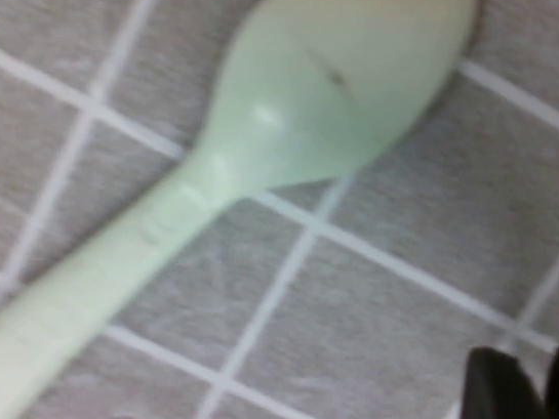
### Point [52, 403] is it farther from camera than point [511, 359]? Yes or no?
yes

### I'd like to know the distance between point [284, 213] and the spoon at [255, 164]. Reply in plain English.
The distance of point [284, 213] from the spoon at [255, 164] is about 0.6 in.

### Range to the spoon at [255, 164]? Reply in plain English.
The distance from the camera to the spoon at [255, 164] is 4.6 in.

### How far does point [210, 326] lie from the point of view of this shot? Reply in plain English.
Point [210, 326] is at a depth of 5.1 in.

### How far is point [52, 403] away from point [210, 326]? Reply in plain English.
Point [52, 403] and point [210, 326] are 1.5 in apart.

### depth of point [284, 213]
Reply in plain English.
The photo places point [284, 213] at a depth of 5.0 in.

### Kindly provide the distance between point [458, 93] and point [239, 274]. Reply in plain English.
Point [458, 93] and point [239, 274] sit about 2.2 in from each other.

